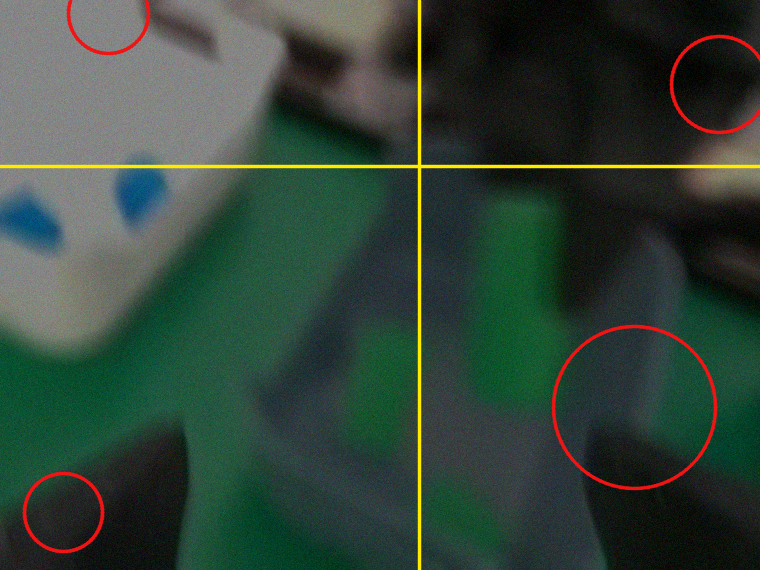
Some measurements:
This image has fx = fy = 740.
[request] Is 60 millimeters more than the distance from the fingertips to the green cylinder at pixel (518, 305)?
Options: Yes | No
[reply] No
